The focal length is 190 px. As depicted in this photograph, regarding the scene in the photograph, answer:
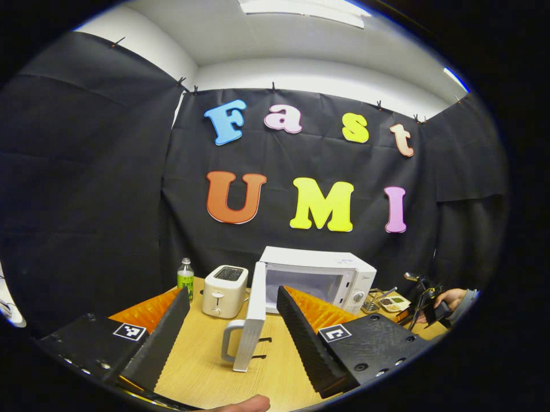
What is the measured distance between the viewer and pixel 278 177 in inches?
37.65

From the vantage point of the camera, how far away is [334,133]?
38.86 inches

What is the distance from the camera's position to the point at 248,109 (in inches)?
38.52

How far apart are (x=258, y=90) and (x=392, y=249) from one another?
4.545 ft

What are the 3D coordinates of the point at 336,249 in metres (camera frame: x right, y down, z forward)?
(0.327, 0.250, 0.900)

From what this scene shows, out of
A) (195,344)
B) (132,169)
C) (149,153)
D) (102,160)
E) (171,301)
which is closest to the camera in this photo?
(171,301)

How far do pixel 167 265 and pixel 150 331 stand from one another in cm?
103.0

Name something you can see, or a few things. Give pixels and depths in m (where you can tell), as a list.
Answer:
- green bottle (185,278): 0.506 m
- white microwave (316,280)
- white toaster (224,291): 0.469 m

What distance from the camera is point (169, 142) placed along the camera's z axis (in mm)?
913

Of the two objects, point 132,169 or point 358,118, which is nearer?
point 132,169

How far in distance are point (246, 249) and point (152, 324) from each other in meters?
0.851

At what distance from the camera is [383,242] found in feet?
2.930

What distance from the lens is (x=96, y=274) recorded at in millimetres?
463

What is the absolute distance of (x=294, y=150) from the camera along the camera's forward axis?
97.5cm

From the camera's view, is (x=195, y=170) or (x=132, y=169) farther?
(x=195, y=170)

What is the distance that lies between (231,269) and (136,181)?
0.672m

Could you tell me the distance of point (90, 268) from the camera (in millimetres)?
441

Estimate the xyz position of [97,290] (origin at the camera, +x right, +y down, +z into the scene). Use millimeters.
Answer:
(-787, 455, 446)
